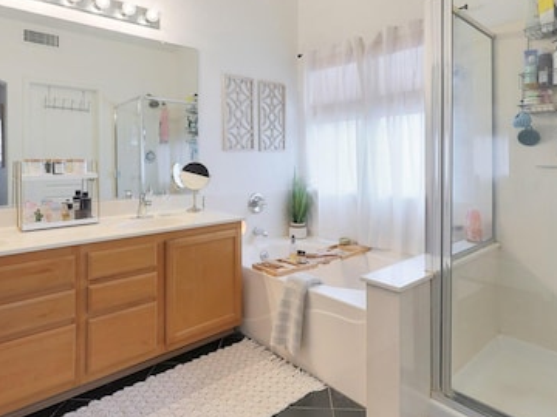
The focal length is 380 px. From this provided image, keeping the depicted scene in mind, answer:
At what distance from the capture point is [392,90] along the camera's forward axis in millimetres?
2772

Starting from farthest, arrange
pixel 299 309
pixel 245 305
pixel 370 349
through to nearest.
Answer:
pixel 245 305, pixel 299 309, pixel 370 349

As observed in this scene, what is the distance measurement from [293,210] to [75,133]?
1958 mm

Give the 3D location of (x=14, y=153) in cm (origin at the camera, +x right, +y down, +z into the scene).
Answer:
(-147, -32, 204)

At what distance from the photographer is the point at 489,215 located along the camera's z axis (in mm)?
2372

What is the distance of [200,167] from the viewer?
2.78 metres

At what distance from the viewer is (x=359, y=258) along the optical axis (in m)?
3.01

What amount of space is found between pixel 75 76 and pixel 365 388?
238 centimetres

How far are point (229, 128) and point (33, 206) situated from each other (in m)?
1.49

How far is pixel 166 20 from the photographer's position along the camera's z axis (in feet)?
8.47

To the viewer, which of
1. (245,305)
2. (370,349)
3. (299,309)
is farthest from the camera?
(245,305)

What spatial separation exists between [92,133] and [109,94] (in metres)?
0.28

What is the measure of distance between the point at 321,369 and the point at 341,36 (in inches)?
101

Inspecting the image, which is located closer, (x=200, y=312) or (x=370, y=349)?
(x=370, y=349)

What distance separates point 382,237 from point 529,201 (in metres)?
1.02

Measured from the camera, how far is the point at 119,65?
2.39 meters

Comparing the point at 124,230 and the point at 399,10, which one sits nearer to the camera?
the point at 124,230

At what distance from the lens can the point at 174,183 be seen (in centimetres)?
276

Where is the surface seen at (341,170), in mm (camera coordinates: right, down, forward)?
(529, -343, 3216)

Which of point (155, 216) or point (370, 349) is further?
point (155, 216)

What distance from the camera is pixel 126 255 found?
79.2 inches

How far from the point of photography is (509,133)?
2.27 m

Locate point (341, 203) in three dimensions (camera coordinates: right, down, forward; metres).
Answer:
(0.53, -0.07, 3.25)
